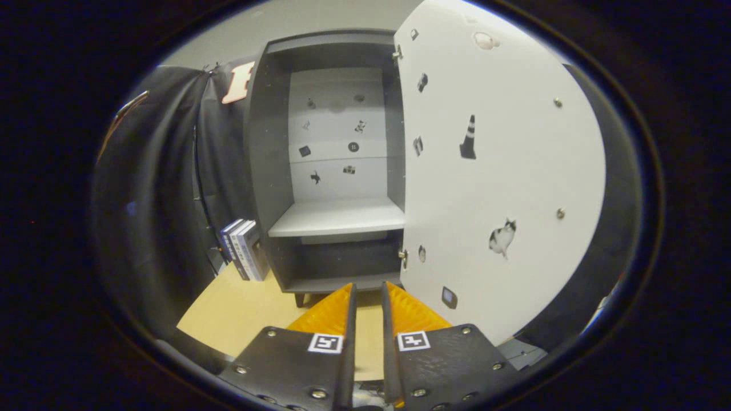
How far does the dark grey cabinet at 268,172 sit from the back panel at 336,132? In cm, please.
31.3 cm.
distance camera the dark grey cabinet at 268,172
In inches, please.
17.0 in.
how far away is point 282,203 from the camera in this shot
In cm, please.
53.3 cm.
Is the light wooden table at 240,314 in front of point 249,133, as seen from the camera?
No.
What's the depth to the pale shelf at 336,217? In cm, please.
49.9 cm.
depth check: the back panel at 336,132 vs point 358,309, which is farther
The back panel at 336,132.
